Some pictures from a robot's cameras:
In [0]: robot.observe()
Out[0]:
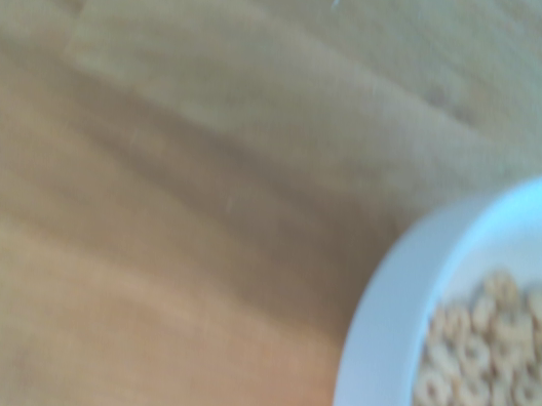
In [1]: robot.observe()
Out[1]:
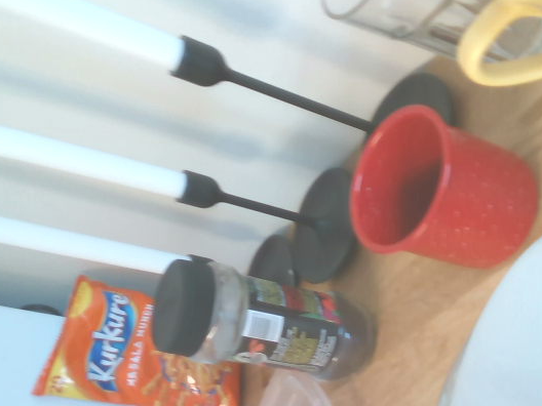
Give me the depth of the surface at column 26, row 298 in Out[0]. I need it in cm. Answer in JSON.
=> {"answer_cm": 16.2}
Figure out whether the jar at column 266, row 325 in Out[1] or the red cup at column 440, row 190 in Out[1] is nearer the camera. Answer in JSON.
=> {"answer": "red cup"}
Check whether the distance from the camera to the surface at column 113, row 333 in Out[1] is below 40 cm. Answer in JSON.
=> {"answer": false}
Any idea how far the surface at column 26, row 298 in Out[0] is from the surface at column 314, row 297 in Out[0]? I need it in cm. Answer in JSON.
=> {"answer_cm": 8.6}
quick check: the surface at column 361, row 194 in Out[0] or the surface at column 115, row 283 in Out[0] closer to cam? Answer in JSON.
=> {"answer": "surface at column 115, row 283 in Out[0]"}
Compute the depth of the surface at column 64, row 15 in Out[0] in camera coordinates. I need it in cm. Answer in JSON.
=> {"answer_cm": 17.9}
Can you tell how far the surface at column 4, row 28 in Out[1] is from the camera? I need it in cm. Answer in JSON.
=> {"answer_cm": 44.8}
